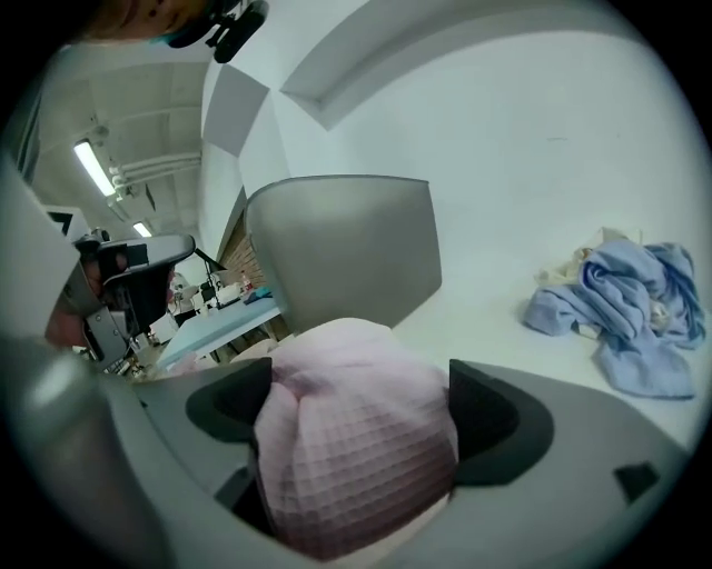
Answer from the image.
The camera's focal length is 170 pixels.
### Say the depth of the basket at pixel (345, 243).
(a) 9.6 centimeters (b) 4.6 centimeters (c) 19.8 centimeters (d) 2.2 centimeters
c

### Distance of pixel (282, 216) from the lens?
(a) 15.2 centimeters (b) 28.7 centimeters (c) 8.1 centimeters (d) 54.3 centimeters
a

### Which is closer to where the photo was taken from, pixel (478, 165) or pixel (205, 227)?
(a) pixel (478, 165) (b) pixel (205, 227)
a

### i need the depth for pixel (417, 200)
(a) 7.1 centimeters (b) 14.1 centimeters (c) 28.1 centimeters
c

